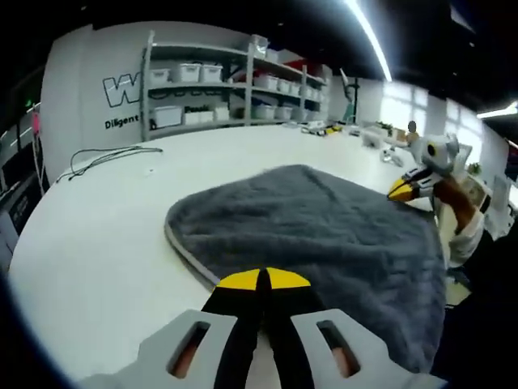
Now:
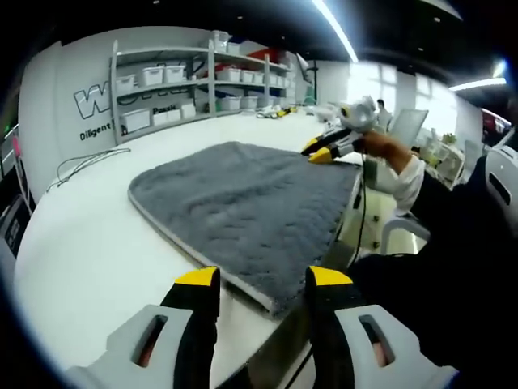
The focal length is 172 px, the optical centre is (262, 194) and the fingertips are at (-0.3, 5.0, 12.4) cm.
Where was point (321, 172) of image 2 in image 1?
[414, 223]
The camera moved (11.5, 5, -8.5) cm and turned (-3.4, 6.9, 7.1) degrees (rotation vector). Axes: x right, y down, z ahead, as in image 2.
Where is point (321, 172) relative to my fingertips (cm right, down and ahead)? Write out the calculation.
Same point in image 1: (414, 223)
Lens distortion: too large to triangulate
Estimated depth ≈ 30.8 cm
Right of the camera ≈ 11.2 cm
Down from the camera ≈ -4.2 cm
Offset = (right, down, depth) − fingertips = (11.2, -4.2, 30.8) − (-0.3, 5.0, 12.4) = (11.5, -9.2, 18.4) cm
Between the fingers? no
